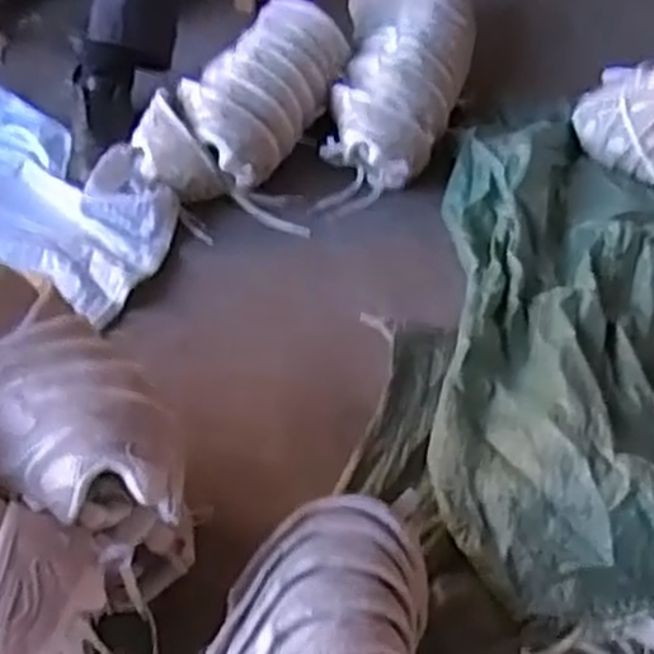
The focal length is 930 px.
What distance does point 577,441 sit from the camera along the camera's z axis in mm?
925

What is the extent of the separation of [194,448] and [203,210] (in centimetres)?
47.4

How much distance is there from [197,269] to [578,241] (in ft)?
1.73

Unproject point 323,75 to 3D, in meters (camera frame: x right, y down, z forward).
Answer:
(-0.005, -0.380, 1.470)

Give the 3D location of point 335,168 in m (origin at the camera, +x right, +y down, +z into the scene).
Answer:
(0.014, -0.236, 1.431)

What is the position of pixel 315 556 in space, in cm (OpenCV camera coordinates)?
(-0.9, 18.2, 72.1)

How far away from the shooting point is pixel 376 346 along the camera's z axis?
3.751 feet

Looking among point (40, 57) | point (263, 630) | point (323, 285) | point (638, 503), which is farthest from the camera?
point (40, 57)

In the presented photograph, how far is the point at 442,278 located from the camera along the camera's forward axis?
1.26 meters

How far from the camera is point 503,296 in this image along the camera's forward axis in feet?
3.84

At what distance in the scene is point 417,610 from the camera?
0.77 metres

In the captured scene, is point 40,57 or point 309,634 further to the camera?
point 40,57

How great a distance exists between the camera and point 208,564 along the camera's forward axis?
88.4 centimetres

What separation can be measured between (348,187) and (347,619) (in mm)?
858

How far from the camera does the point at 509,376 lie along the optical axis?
1.07m

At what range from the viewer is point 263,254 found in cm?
132.9

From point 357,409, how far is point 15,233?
563 millimetres

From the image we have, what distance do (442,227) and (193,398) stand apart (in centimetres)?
47.6

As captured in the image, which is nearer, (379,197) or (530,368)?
(530,368)

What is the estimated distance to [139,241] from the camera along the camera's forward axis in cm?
128.0

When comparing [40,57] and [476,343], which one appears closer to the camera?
[476,343]

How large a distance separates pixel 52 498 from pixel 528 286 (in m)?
0.75

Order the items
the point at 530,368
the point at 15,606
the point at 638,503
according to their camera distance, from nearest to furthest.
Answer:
the point at 15,606 → the point at 638,503 → the point at 530,368
